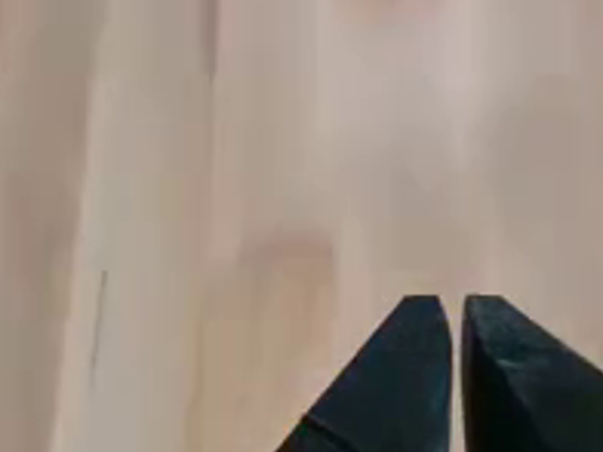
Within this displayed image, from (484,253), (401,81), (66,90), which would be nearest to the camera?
(484,253)

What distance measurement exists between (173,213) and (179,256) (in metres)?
0.016

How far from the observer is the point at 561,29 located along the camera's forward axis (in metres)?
0.338

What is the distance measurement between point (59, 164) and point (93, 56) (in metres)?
0.047

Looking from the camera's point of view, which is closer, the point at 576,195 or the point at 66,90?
the point at 576,195

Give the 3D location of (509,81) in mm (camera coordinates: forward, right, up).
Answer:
(333, 70, 49)

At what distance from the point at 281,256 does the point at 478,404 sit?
0.230 metres

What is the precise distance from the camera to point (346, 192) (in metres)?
0.327

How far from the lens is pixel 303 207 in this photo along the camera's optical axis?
32.8cm

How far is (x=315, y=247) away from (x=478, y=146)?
62mm

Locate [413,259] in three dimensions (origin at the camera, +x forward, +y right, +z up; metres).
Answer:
(0.310, 0.035, -0.010)

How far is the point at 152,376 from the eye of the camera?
0.312 m

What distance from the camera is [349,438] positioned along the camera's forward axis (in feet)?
0.240

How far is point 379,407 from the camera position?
0.078 m

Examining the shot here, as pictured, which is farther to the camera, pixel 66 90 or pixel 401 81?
pixel 66 90

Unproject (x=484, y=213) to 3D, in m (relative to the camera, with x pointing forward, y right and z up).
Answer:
(0.312, 0.058, 0.004)

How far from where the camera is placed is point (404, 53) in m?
0.348

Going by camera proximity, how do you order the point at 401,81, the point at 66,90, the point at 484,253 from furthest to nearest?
1. the point at 66,90
2. the point at 401,81
3. the point at 484,253

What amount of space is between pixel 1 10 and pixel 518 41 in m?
0.203

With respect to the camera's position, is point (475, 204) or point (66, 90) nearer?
point (475, 204)

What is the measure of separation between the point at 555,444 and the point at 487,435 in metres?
0.018

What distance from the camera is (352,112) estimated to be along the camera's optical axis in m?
0.341

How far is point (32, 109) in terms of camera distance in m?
0.373
